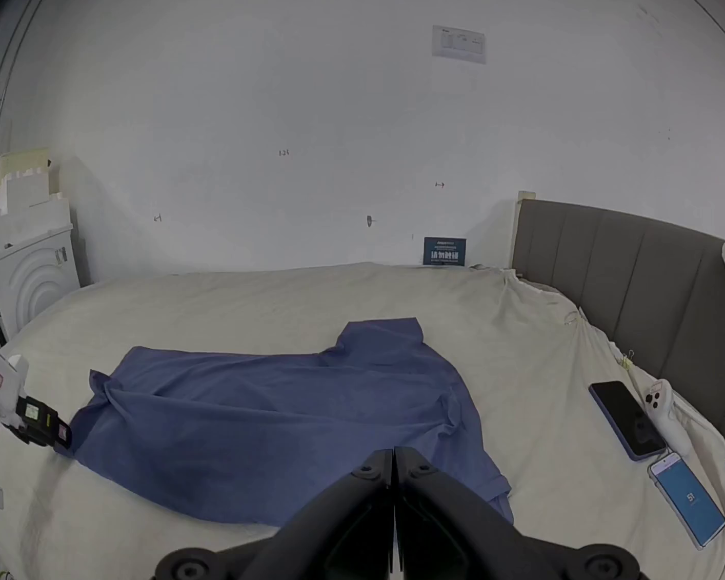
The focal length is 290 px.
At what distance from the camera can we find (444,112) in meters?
0.98

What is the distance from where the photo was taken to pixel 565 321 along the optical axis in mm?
571

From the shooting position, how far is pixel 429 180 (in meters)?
1.07

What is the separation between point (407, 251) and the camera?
116.4 centimetres

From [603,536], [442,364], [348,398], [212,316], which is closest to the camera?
[603,536]

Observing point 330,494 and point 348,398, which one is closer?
point 330,494

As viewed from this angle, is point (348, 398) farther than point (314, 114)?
No

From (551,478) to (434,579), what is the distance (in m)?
0.29

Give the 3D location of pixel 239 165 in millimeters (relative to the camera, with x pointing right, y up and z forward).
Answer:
(-507, 509, 1071)

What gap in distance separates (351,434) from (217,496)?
17.6 cm

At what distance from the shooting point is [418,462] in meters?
0.08

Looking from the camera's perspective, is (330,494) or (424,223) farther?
(424,223)

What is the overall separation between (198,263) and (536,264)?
135.0 cm

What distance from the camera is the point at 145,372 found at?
1.442 ft

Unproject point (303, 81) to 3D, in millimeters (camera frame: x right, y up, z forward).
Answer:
(-251, 818, 958)

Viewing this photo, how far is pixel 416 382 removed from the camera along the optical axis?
0.42 m

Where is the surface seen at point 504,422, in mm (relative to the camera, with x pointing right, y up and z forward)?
(188, -176, 331)

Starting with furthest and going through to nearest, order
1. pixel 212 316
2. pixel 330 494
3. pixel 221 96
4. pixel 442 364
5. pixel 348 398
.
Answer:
pixel 221 96 → pixel 212 316 → pixel 442 364 → pixel 348 398 → pixel 330 494

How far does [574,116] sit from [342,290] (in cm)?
125.5

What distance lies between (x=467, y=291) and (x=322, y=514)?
0.80m

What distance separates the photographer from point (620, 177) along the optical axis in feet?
3.21

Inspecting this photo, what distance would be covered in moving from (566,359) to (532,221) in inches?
24.62

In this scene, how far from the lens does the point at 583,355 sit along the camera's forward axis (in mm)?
438
